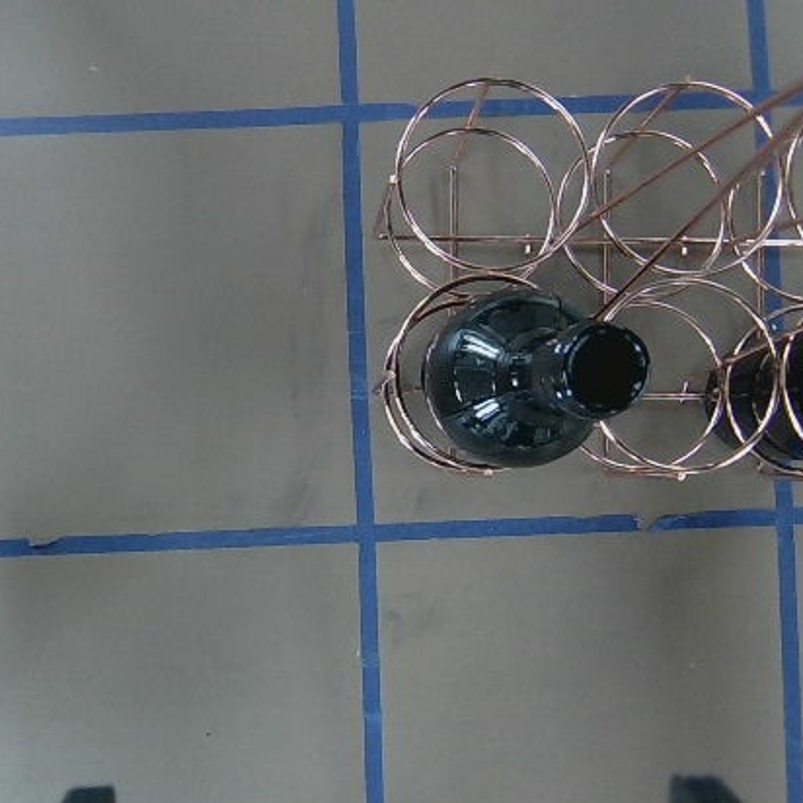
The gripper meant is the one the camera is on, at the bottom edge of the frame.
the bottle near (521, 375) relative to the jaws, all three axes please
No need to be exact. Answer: 57 mm right, 72 mm up and 162 mm forward
